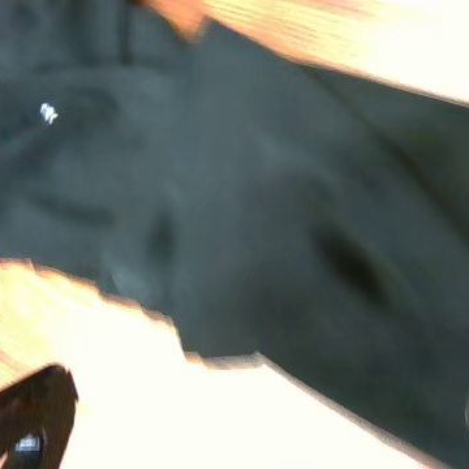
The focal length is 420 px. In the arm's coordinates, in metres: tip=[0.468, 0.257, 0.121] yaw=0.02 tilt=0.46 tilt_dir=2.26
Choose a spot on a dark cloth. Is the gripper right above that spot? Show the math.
Dark cloth: pixel (369, 232)
Going straight down, the gripper lands at: (343, 287)
Error right in the picture ≈ 0.012 m
Error up in the picture ≈ 0.027 m
Picture right, in the arm's axes = (cos(yaw), sin(yaw)) = (cos(0.02), sin(0.02)) = (1.000, 0.020)
Picture up, in the arm's axes = (-sin(yaw), cos(yaw)) = (-0.020, 1.000)
Move = error right * picture right + error up * picture up = 0.012 * (1.000, 0.020) + 0.027 * (-0.020, 1.000) = (0.011, 0.027) m
New position = tip + move = (0.468, 0.257) + (0.011, 0.027) = (0.479, 0.284) m
Distance to move = sqrt(0.011^2 + 0.027^2) = 0.029 m
Lined up (within 0.02 m)? 0.029 >= 0.02, so no
